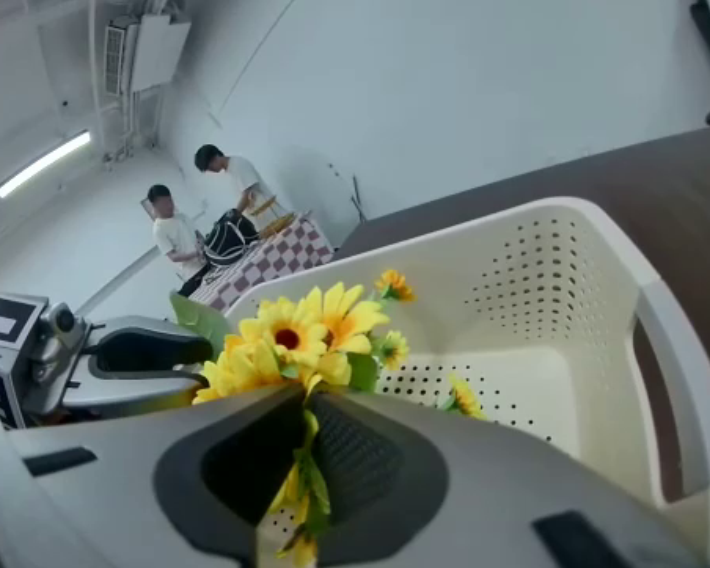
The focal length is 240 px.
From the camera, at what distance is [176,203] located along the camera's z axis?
3026 mm

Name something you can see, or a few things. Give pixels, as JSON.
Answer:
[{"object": "blooms", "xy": [289, 333]}]

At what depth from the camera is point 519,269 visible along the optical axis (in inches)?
6.41

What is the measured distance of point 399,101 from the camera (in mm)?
1286

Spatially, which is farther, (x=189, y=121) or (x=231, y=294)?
(x=189, y=121)

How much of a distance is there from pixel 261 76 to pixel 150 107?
7.142ft

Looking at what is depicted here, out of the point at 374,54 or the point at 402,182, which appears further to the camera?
the point at 402,182

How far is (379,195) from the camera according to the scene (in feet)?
6.214

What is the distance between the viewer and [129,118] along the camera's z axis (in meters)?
1.716

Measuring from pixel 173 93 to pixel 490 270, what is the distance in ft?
12.029

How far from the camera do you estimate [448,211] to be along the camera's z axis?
486 millimetres

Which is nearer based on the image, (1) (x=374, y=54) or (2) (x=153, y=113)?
(1) (x=374, y=54)

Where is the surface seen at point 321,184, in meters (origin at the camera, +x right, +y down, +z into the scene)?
(-0.293, -0.927, 2.068)

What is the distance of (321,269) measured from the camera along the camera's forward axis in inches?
9.25

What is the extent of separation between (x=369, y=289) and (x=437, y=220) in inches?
12.93

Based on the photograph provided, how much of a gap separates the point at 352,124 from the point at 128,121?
9.726ft

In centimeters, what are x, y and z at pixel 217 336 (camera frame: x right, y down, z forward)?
(-11.5, 4.7, 17.8)

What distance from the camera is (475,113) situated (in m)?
1.162
